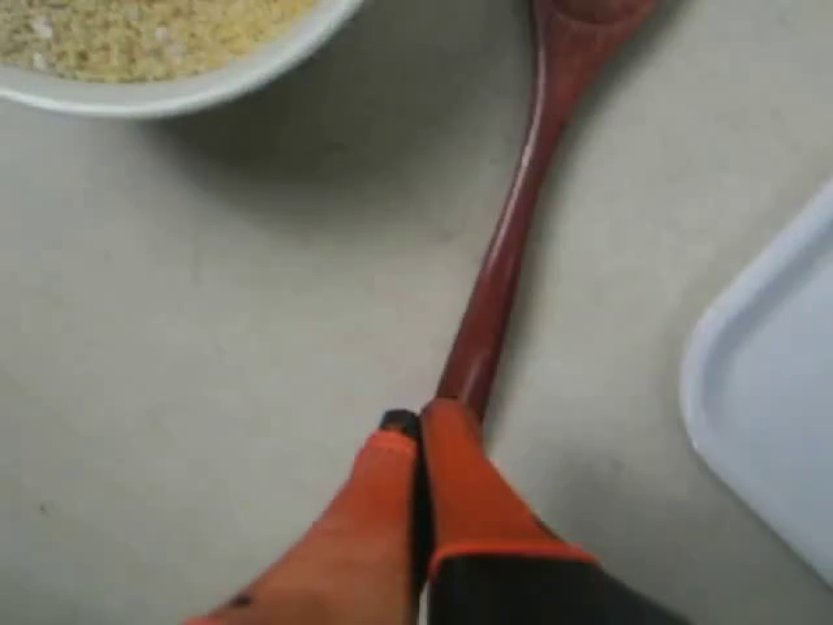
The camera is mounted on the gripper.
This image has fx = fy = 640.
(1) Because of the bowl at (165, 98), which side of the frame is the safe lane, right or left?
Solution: Right
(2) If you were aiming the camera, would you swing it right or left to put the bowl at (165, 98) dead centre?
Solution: Left
